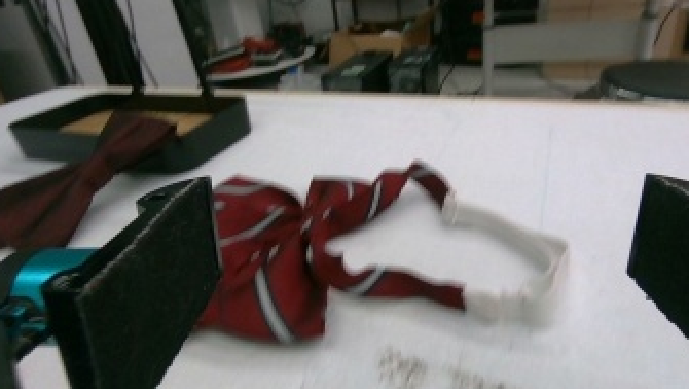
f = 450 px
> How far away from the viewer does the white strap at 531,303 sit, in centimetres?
~18.3 cm.
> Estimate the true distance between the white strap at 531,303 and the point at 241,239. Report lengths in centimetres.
~15.1 cm.
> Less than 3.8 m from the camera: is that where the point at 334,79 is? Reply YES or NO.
YES.
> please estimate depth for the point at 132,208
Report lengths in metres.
~0.303 m.
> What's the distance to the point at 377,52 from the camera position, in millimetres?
~1879 mm.
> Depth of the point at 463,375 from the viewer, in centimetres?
~15.9 cm.
